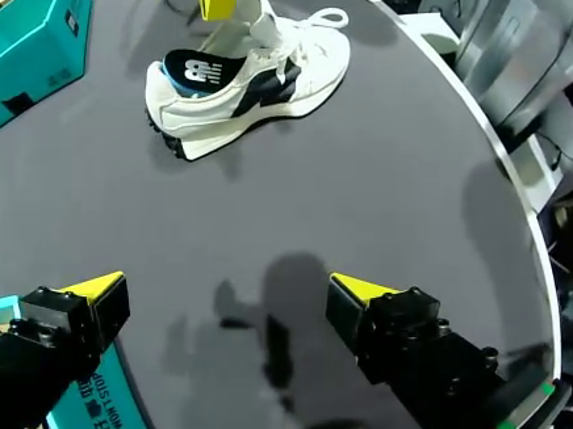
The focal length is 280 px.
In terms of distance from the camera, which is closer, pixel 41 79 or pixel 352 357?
pixel 352 357

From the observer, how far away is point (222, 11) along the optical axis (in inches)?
6.46

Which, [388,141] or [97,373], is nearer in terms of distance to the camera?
[97,373]

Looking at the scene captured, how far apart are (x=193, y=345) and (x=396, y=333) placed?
0.853ft

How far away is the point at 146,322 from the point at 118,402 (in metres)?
0.11

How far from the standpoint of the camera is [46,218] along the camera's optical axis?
0.29m

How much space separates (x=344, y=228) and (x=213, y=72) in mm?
226

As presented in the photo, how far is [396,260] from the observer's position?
310mm

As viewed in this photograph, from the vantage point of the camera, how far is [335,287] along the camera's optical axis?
107 mm

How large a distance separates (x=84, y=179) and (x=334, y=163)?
0.34 metres

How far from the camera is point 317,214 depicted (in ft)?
1.05

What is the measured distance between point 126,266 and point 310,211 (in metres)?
0.23

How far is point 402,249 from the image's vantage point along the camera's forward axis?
1.028 ft

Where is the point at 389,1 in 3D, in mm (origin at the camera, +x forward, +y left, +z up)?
(1502, -850, 1496)

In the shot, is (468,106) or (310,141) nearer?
(310,141)

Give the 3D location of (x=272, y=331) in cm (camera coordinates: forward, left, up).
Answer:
(28.2, 1.1, -12.7)

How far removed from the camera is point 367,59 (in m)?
0.39

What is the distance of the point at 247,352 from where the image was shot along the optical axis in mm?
273

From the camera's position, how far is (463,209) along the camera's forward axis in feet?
1.09

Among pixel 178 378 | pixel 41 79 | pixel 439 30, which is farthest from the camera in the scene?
pixel 439 30

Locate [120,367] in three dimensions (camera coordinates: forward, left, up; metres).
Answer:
(0.245, 0.180, -0.189)

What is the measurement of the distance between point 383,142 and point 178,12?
458 millimetres

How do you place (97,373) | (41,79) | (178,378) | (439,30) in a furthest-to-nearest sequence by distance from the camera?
(439,30) > (41,79) > (178,378) > (97,373)
